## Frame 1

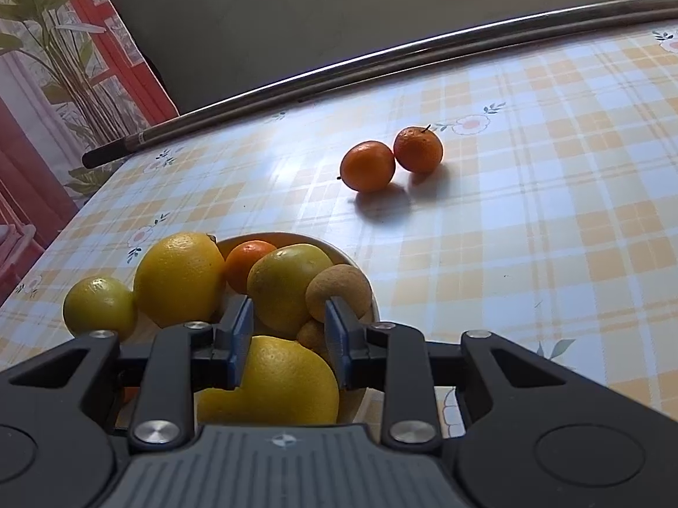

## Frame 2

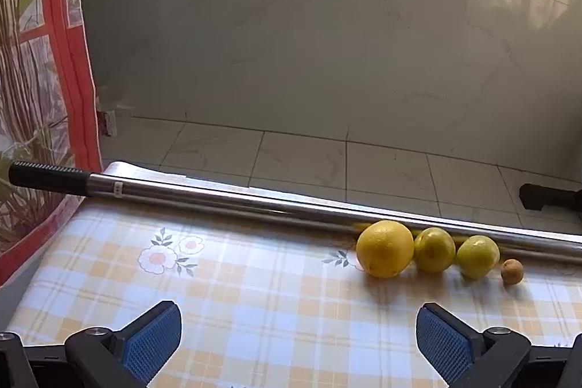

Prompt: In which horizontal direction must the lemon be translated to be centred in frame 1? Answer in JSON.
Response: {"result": "right"}

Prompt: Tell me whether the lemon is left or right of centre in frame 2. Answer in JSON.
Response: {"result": "right"}

